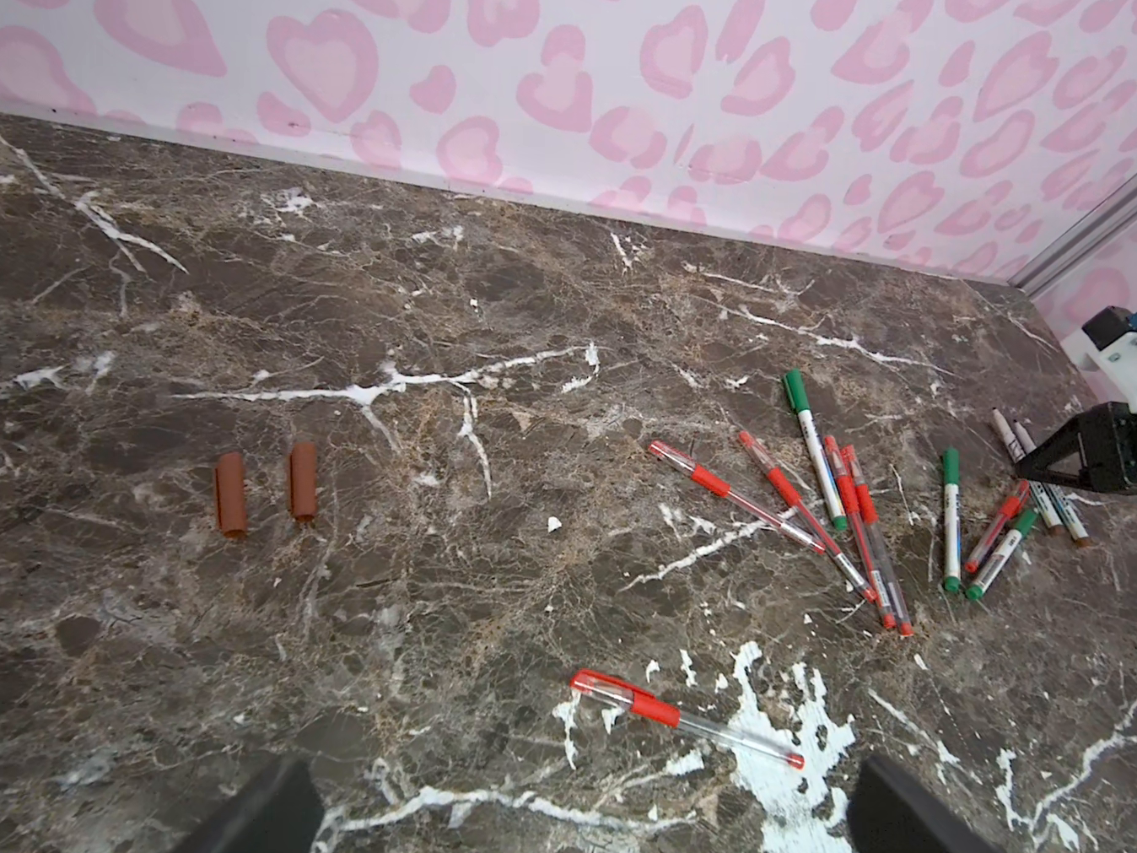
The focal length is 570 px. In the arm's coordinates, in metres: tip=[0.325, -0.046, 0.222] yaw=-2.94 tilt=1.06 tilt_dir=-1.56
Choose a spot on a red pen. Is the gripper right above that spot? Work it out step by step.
Red pen: at (607, 687)
Going straight down, the gripper lands at: (420, 829)
Gap right in the image ≈ 0.094 m
Gap up in the image ≈ 0.065 m
Image right, in the arm's axes = (cos(yaw), sin(yaw)) = (cos(-2.94), sin(-2.94)) = (-0.980, -0.200)
Image up, in the arm's axes = (-sin(yaw), cos(yaw)) = (0.200, -0.980)
Move = gap right × image right + gap up × image up = 0.094 × (-0.980, -0.200) + 0.065 × (0.200, -0.980) = (-0.079, -0.083) m
Target = tip + move = (0.325, -0.046) + (-0.079, -0.083) = (0.246, -0.129) m
Distance to move = √((-0.079)² + (-0.083)²) = 0.115 m
Lined up (within 0.02 m)? 0.115 ≥ 0.02, so no
